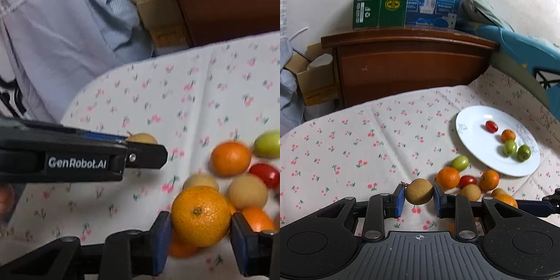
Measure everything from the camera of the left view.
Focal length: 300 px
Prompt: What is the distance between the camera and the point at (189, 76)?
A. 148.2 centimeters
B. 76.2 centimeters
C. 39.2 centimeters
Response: C.

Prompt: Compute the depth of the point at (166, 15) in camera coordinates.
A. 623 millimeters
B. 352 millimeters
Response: A.

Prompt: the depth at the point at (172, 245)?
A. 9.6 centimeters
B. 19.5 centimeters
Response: B.

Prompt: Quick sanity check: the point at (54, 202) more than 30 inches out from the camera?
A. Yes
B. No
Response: B.

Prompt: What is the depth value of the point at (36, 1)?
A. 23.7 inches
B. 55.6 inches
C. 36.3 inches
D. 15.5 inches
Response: A.

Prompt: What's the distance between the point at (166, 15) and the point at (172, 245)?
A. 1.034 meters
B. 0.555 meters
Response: B.

